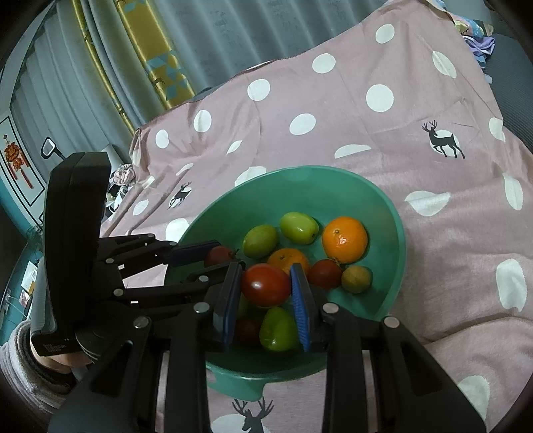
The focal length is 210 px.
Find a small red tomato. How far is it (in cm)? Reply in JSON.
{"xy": [265, 284], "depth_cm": 10.5}
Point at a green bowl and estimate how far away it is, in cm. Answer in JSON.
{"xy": [324, 193], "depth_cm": 21.3}
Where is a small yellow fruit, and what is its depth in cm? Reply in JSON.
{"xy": [356, 280], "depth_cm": 16.1}
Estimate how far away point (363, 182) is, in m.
0.162
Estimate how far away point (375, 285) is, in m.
0.153
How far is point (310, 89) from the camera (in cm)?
44.2
